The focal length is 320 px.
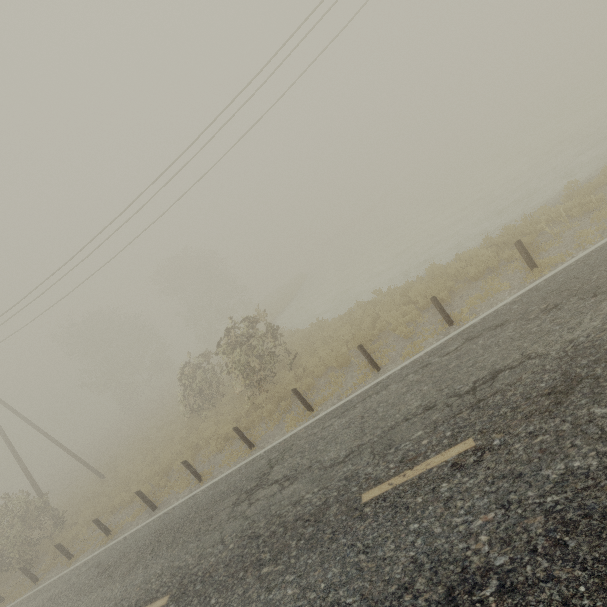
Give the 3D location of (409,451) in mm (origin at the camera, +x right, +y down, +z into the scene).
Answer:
(1987, 2781, 6085)

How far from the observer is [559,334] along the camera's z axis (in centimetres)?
606

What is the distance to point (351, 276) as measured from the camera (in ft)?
87.2

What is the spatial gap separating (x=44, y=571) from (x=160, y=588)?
39.9 feet

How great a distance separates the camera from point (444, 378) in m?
7.21

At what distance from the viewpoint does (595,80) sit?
28.1m

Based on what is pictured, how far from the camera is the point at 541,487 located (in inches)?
164

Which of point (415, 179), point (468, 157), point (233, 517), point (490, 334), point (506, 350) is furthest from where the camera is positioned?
point (415, 179)

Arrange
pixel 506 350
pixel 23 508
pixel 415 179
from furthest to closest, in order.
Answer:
pixel 415 179 > pixel 23 508 > pixel 506 350

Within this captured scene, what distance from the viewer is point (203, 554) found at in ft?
25.0

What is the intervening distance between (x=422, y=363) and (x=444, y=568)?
476 cm

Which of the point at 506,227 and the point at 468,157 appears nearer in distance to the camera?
the point at 506,227

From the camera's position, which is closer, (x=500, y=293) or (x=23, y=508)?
(x=500, y=293)

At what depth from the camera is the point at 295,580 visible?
5.41 metres

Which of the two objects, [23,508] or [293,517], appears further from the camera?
[23,508]

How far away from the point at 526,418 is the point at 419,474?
193cm

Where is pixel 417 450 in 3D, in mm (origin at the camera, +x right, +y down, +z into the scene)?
(2099, 2712, 5976)

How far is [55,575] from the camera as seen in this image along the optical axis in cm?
1341

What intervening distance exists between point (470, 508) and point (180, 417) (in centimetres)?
2044

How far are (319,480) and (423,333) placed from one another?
5.37 m
